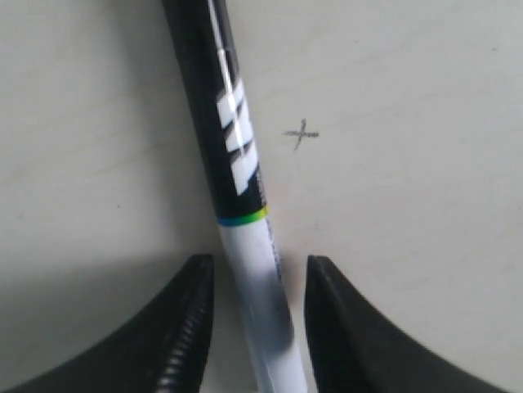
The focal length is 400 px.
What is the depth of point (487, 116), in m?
0.12
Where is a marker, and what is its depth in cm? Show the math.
Pixel: (198, 22)
Opposite edges: (213, 201), (263, 189)
Apparent size = √((263 - 213)² + (201 - 189)²) = 51 px
Actual size ≈ 1.3 cm
Distance from the camera = focal length × actual size / apparent size = 400 × 1.3 / 51 = 10.2 cm
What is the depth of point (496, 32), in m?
0.12
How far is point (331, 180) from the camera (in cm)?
12.1
